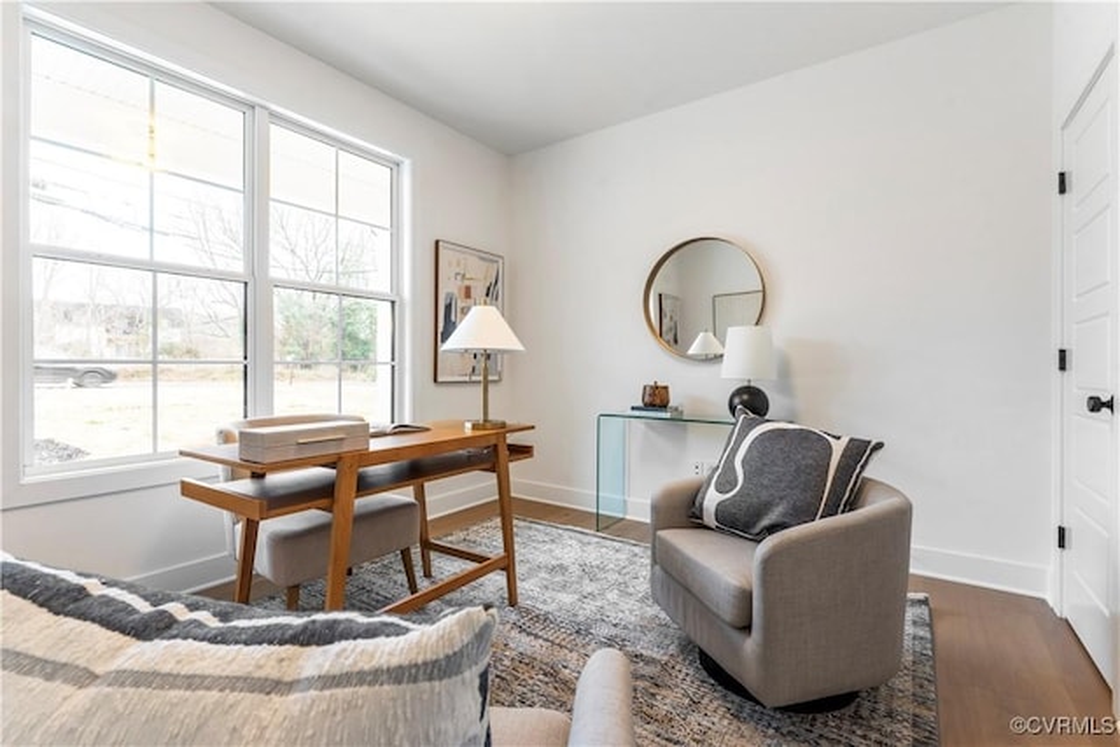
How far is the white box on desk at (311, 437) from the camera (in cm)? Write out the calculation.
Opposite edges: (236, 446), (369, 433)
Real span ≈ 39.3 cm
Span in pixels = √((369 - 236)² + (446 - 433)²) = 134 px
Focal length ≈ 520 px
Distance = focal length × real span / span in pixels = 520 × 39.3 / 134 = 152.5 cm
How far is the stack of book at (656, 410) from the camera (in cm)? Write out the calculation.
Opposite edges: (630, 412), (684, 412)
Real span ≈ 35.3 cm
Span in pixels = 684 - 630 = 54 px
Distance = focal length × real span / span in pixels = 520 × 35.3 / 54 = 339.9 cm
